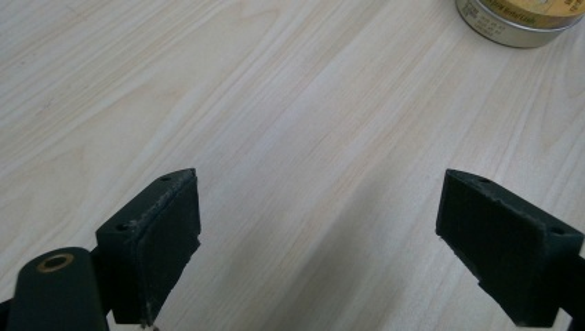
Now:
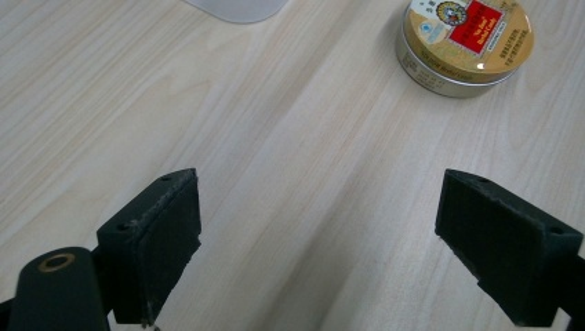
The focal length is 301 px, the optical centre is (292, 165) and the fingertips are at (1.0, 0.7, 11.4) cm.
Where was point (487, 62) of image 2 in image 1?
[552, 6]
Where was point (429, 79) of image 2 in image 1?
[489, 24]
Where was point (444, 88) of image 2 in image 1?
[503, 35]
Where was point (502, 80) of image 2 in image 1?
[566, 28]
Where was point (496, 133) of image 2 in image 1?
[549, 93]
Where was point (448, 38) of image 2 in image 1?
out of view
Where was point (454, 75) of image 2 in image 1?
[517, 17]
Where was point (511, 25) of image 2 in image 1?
out of view
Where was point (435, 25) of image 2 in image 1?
out of view
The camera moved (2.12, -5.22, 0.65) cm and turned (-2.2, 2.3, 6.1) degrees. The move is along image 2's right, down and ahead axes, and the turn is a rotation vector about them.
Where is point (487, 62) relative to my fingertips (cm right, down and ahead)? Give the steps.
In image 1: (552, 6)
Lens distortion: small
Corrected for the turn = (552, 6) rotated by (2.2, -2.3, -6.1) degrees = (519, -30)
Parallax in y = -30 − 62 = -92 px
Pixels from centre = -30 − 165 = -195 px
Depth = (focal length × move down − pixels from centre × move ahead) ÷ parallax = (301 × (-5.22) − (-195) × 0.65) ÷ (-92) = (-1571.22 − (-126.75)) ÷ (-92) = -1444.47 ÷ (-92) = 15.7 cm
Right of the camera ≈ 10.3 cm
Down from the camera ≈ -5.5 cm
Offset = (right, down, depth) − fingertips = (10.3, -5.5, 15.7) − (1.0, 0.7, 11.4) = (9.3, -6.2, 4.3) cm
Would closing now pinch that exact spot? no
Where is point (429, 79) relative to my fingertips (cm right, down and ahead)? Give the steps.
In image 1: (489, 24)
Lens distortion: small
Corrected for the turn = (489, 24) rotated by (2.2, -2.3, -6.1) degrees = (459, -6)
Parallax in y = -6 − 79 = -85 px
Pixels from centre = -6 − 165 = -171 px
Depth = (focal length × move down − pixels from centre × move ahead) ÷ parallax = (301 × (-5.22) − (-171) × 0.65) ÷ (-85) = (-1571.22 − (-111.15)) ÷ (-85) = -1460.07 ÷ (-85) = 17.2 cm
Right of the camera = (x − centre x) × depth ÷ focal length = (429 − 292) × 17.2 ÷ 301 = 7.8 cm
Down from the camera = (y − centre y) × depth ÷ focal length = (79 − 165) × 17.2 ÷ 301 = -4.9 cm
Offset = (right, down, depth) − fingertips = (7.8, -4.9, 17.2) − (1.0, 0.7, 11.4) = (6.8, -5.6, 5.8) cm
Would closing now pinch that exact spot? no
